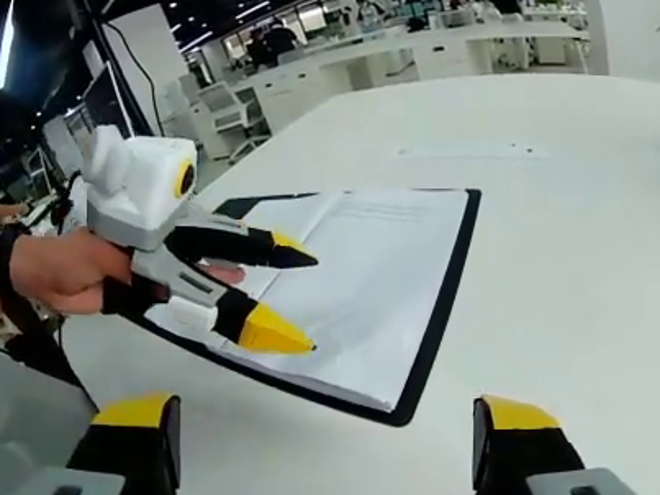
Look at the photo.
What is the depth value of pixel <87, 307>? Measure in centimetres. 22.0 centimetres, roughly.
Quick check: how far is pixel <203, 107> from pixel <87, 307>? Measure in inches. They're about 144.3 inches apart.
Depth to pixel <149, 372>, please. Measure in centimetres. 34.2 centimetres or so.
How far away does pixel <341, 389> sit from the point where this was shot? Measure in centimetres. About 25.0 centimetres from the camera.
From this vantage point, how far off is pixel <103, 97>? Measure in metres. About 0.569 metres.
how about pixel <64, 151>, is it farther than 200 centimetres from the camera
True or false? True.
